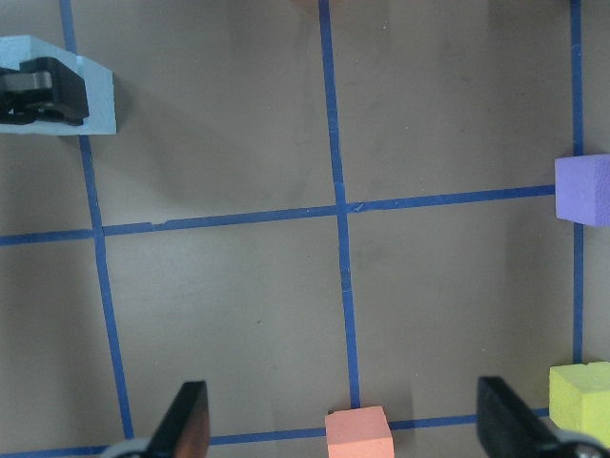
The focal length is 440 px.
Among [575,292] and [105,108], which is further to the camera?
[575,292]

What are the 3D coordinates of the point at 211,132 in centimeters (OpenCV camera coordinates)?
(-9.4, -9.5, 43.3)

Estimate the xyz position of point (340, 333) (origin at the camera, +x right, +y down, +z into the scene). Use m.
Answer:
(0.035, 0.109, 0.463)

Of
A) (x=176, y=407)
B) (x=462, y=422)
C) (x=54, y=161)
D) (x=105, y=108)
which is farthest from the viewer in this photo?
(x=462, y=422)

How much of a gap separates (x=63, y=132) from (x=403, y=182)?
0.323 metres

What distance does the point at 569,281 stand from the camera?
0.456 meters

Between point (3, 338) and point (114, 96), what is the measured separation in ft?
0.912

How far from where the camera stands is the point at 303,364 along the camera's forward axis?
468 mm

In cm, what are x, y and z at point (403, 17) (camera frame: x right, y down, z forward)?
(9.1, -20.0, 41.9)

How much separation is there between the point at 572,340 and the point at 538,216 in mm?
139

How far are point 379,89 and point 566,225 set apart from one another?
234 millimetres

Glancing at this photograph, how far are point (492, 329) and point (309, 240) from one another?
8.39 inches

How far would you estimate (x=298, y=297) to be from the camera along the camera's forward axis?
457 mm

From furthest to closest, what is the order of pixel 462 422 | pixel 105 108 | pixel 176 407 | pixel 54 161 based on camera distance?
1. pixel 462 422
2. pixel 54 161
3. pixel 105 108
4. pixel 176 407

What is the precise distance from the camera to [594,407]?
0.412 m

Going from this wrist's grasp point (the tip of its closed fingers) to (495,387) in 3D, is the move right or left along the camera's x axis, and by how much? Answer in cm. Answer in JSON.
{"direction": "right", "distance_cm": 4.5}

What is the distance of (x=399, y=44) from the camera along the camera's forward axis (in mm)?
422

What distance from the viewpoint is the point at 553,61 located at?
16.74 inches

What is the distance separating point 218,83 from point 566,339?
0.442m

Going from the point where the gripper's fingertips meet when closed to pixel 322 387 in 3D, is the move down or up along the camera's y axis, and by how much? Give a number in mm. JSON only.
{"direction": "down", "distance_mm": 111}

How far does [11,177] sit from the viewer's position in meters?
0.439

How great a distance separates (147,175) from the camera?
0.439 meters

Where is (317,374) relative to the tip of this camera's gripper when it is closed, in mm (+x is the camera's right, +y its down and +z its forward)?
(0, 96, 309)

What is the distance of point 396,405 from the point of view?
475mm

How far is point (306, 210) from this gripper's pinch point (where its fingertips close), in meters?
0.294

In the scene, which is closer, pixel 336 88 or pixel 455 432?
pixel 336 88

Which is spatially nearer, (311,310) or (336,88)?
(336,88)
